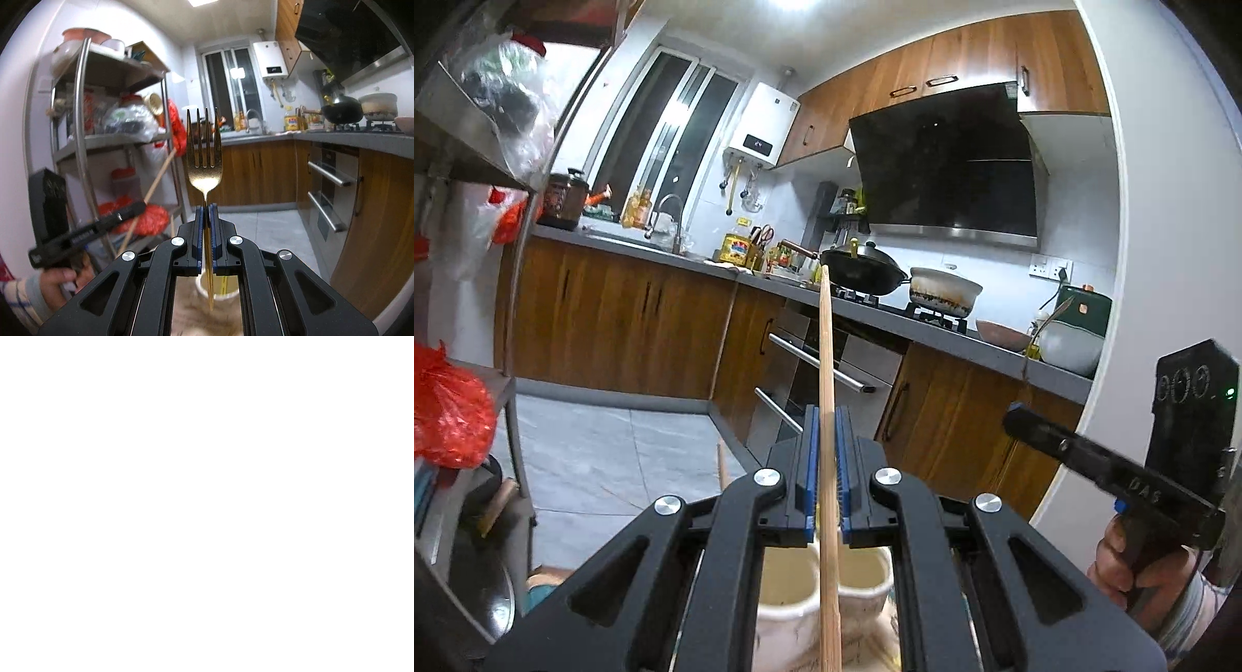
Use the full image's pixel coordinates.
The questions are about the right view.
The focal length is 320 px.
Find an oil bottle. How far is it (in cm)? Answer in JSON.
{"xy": [736, 248], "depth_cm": 175.7}
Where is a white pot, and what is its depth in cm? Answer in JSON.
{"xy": [942, 295], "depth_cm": 89.8}
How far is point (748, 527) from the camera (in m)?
0.061
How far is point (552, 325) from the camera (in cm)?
102.0
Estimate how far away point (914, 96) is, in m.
1.003
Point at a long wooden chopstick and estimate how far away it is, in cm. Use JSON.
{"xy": [826, 372], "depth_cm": 14.1}
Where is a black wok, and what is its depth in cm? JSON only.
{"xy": [865, 269], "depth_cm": 116.3}
